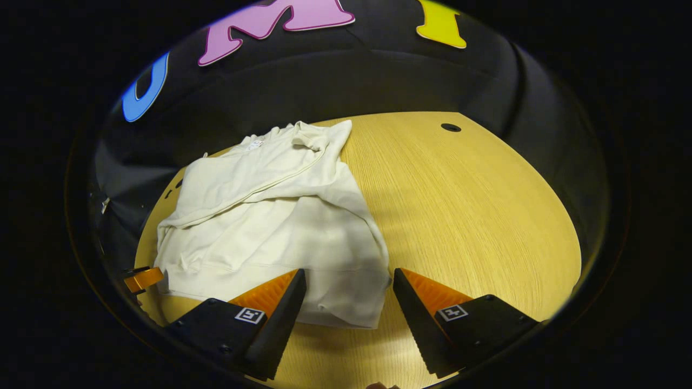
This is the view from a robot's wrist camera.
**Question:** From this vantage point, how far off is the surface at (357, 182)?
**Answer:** 26.9 cm

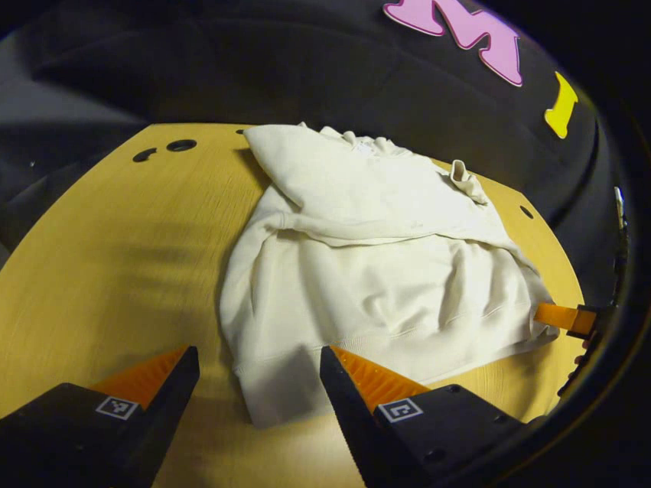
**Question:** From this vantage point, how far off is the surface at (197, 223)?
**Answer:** 22.2 cm

